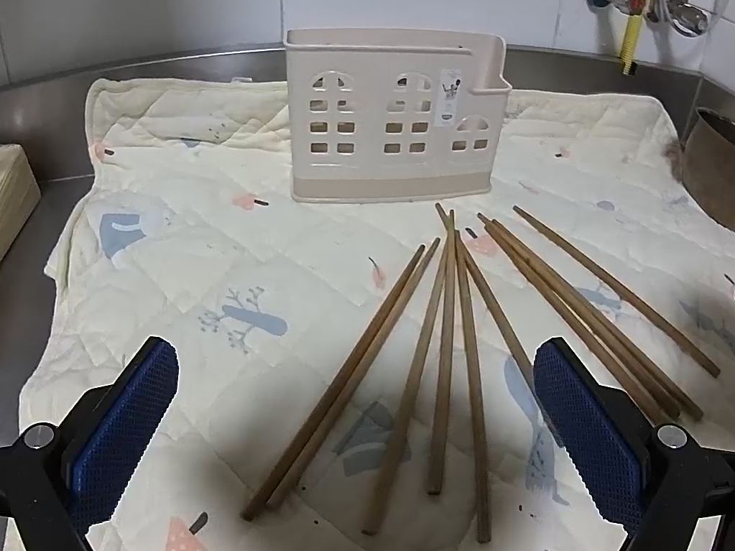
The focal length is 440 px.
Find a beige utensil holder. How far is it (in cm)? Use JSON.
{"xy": [395, 116], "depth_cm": 35.1}
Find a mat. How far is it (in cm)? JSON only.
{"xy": [179, 271], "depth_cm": 31.4}
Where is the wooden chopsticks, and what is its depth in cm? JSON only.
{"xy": [446, 355], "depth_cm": 26.1}
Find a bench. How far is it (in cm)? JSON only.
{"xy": [14, 299], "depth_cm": 28.5}
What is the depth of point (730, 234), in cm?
37.1
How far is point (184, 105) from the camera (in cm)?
39.7
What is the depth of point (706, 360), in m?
0.235
